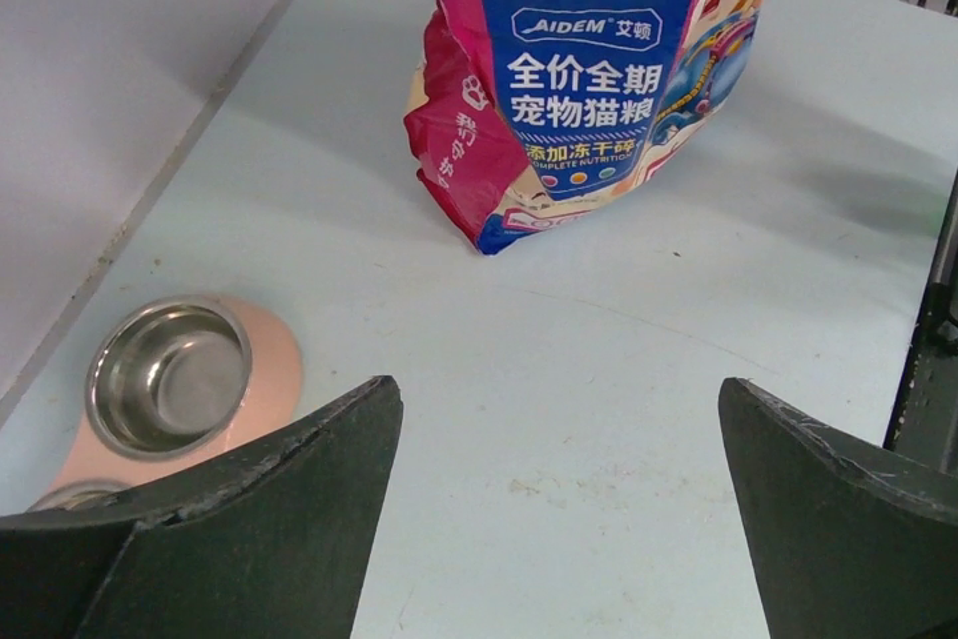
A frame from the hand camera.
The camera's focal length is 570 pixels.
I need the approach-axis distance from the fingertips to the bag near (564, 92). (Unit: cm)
21.8
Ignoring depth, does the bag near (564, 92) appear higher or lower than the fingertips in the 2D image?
higher
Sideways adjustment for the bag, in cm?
right by 0.4
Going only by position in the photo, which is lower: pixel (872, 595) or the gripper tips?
pixel (872, 595)
